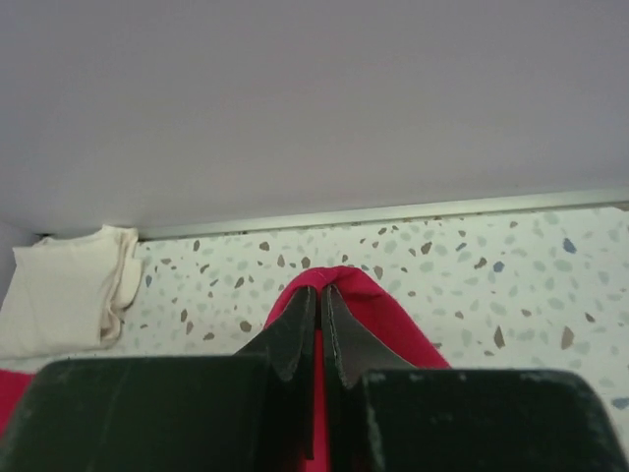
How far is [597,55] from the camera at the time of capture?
0.316 meters

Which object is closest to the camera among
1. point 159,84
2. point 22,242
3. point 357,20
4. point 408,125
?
point 357,20

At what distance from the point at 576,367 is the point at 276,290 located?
1.298 feet

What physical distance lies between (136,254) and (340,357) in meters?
0.698

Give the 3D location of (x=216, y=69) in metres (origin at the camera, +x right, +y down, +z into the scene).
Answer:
(-0.096, -0.157, 0.349)

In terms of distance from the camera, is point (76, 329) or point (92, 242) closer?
point (76, 329)

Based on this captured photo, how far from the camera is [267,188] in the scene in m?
0.556

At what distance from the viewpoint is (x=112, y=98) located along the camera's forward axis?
0.392 meters

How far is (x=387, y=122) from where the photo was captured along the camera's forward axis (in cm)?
41.0

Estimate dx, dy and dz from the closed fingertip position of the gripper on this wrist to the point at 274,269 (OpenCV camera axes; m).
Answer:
(-0.072, 0.025, 0.448)

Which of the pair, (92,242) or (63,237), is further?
(63,237)

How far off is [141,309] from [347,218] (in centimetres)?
37.4

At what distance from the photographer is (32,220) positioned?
727 mm

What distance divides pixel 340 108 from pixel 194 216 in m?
0.373

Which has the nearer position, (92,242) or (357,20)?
(357,20)

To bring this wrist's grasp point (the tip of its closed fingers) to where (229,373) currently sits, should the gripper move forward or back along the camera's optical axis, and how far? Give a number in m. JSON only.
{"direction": "back", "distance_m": 0.117}

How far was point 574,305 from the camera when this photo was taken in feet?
1.524

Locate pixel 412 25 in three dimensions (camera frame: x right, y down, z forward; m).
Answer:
(0.070, -0.169, 0.298)

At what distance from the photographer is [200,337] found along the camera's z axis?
1.937 ft

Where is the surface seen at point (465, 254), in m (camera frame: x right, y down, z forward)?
(0.194, 0.016, 0.525)

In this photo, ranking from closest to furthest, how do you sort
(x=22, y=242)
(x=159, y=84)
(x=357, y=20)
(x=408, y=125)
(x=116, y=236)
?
(x=357, y=20) < (x=159, y=84) < (x=408, y=125) < (x=116, y=236) < (x=22, y=242)

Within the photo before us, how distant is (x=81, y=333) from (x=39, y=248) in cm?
22.8

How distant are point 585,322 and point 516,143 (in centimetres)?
22.8

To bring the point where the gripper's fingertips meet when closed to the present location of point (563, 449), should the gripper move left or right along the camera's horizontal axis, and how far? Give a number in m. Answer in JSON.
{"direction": "right", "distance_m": 0.020}

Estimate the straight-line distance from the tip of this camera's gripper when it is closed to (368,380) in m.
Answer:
0.116

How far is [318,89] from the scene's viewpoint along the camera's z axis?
0.369 meters

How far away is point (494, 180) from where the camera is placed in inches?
19.97
